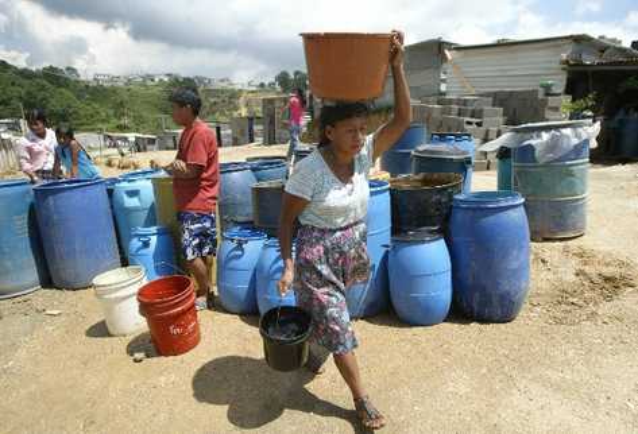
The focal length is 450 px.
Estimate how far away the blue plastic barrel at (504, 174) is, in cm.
537.9
